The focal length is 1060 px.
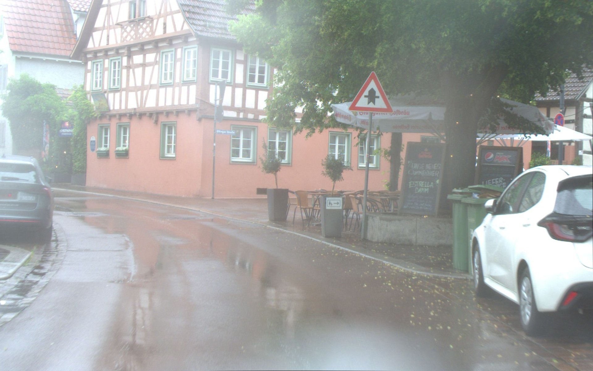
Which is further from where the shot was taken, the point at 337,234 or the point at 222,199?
the point at 222,199

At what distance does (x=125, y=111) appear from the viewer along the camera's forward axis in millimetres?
40379

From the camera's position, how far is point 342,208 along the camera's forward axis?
777 inches

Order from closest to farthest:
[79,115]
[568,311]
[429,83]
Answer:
[568,311]
[429,83]
[79,115]

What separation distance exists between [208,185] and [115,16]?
935 centimetres

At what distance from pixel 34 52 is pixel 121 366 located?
43048 mm

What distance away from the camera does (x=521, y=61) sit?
16.6 metres

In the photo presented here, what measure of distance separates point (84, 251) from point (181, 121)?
20.5 meters

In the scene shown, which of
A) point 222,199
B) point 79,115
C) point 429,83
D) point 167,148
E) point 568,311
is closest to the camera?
point 568,311

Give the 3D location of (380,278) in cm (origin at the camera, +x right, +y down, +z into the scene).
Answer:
(110, 122, 1352)

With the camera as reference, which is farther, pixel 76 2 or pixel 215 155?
pixel 76 2

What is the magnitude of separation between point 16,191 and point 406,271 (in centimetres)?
684

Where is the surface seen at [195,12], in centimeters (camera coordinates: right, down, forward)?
(-335, -566, 3561)

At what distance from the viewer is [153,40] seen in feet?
126

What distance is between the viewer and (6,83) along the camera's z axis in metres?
50.6

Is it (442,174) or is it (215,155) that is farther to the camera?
(215,155)

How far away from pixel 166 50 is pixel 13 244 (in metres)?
21.4

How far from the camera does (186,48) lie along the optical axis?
121 feet

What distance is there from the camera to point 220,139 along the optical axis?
117 feet

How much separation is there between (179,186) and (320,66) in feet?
44.0

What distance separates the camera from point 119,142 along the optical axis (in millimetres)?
41440

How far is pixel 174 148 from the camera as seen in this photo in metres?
37.8

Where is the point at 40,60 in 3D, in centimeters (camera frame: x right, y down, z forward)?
(-1183, -562, 4926)
